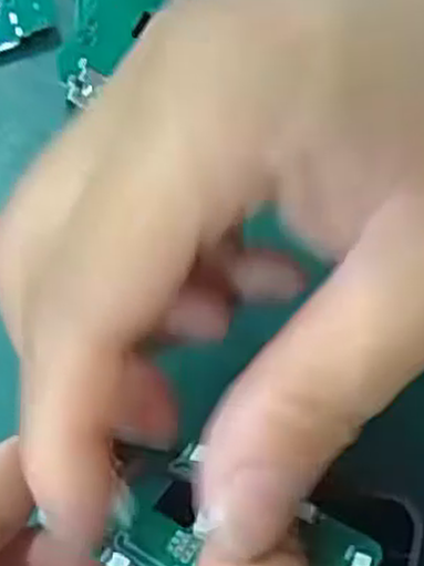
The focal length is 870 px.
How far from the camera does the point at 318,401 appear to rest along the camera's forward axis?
0.131 m

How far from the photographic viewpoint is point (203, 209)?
0.401 ft

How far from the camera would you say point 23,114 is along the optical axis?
23.8cm

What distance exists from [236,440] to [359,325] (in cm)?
2.5

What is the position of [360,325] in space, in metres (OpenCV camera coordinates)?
(0.022, 0.006, 0.129)

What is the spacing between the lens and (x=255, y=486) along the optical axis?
0.427ft

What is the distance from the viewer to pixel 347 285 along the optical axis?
0.132 meters

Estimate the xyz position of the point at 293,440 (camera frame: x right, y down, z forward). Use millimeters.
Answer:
(12, 24, 131)

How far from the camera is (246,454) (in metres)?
0.130

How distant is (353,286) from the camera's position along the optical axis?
0.131 meters

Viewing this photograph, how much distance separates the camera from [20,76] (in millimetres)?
244

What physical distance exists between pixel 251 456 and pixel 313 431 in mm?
10

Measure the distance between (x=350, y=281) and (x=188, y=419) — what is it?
0.167ft

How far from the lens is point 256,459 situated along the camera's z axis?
13.0cm

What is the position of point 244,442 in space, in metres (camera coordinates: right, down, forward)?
(0.005, 0.024, 0.131)
